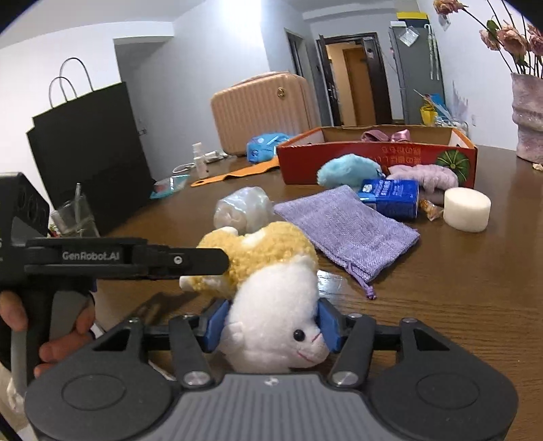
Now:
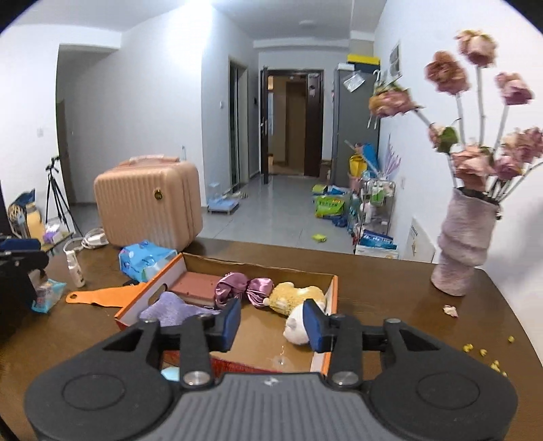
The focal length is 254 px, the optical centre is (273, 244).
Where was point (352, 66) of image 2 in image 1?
[403, 23]
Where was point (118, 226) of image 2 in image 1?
[238, 132]
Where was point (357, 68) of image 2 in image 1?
[408, 24]
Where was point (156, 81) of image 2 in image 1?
[220, 58]
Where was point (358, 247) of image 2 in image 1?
hidden
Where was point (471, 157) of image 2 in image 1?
[508, 29]
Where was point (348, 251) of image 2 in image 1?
hidden
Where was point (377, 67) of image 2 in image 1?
[427, 21]
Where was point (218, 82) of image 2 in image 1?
[281, 53]
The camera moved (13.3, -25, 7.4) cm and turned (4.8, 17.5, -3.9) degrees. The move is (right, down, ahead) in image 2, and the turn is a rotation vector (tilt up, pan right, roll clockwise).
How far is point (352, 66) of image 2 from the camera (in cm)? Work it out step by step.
Match in image 1: (403, 23)
Lens distortion: too large to triangulate
Depth ≈ 223.6 cm
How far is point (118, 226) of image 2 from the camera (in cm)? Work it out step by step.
Match in image 1: (238, 132)
Lens distortion: too large to triangulate
Depth ≈ 62.0 cm
